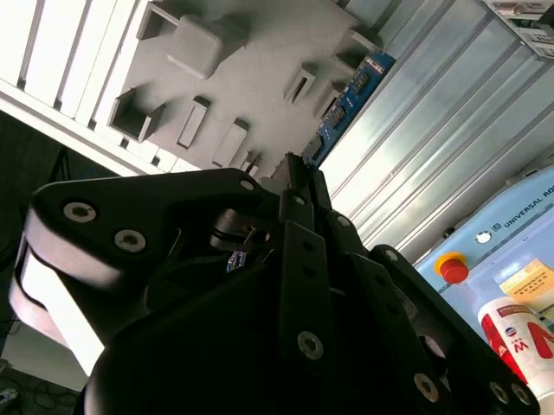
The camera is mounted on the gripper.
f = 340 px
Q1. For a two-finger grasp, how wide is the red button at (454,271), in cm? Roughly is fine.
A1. 3 cm

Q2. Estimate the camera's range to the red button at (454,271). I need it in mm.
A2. 391 mm

